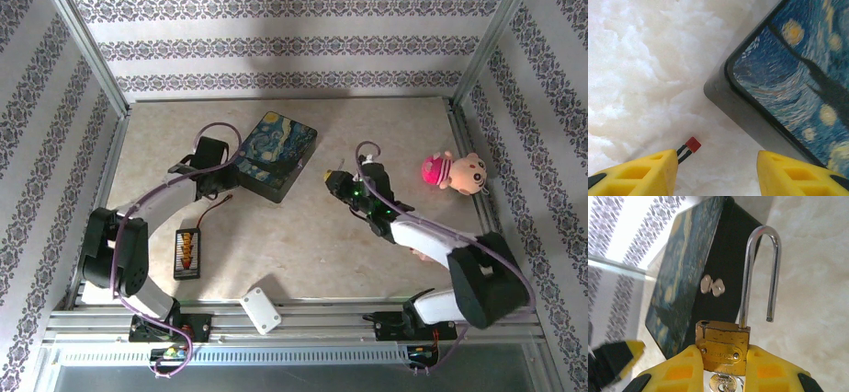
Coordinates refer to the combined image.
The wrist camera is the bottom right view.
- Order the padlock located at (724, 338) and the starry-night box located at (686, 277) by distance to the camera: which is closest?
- The padlock.
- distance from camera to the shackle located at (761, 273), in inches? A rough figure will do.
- Approx. 9 in.
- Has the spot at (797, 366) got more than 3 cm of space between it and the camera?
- Yes.
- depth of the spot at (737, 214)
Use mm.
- Approx. 213 mm.
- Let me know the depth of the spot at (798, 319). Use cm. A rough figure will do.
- Approx. 18 cm.
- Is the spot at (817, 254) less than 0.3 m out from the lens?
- Yes.
